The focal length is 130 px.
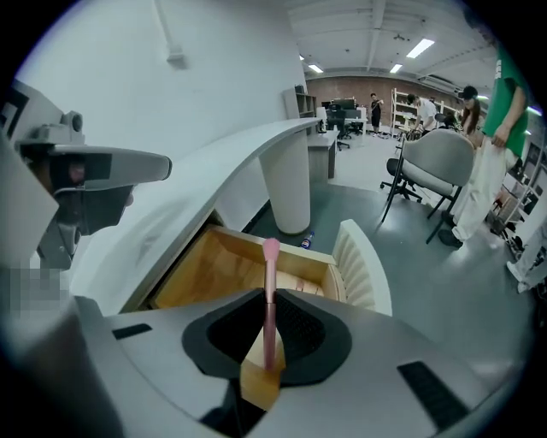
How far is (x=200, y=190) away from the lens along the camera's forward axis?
153 millimetres

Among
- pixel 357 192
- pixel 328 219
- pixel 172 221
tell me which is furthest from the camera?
pixel 357 192

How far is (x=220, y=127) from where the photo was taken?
664 millimetres

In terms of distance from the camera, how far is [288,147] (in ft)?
1.770

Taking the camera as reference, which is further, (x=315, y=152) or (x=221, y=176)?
(x=315, y=152)

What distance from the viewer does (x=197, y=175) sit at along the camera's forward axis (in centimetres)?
20.4

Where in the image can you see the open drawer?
(201, 279)

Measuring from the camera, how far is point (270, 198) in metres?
0.848

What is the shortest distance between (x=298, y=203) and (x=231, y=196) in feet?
1.521

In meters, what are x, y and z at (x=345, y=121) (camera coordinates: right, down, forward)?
(1.898, -2.636, 2.543)

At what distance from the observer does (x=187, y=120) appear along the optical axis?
0.495m

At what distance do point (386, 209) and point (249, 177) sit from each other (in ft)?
3.676

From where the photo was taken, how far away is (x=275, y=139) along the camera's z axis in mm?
304

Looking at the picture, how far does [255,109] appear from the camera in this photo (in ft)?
2.705

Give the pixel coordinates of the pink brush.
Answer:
[271, 279]

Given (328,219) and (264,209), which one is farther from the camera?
(264,209)

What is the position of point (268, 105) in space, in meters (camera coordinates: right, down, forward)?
(-0.024, -1.062, 0.929)

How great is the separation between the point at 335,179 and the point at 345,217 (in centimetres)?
113.1

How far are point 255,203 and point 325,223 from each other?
613 millimetres
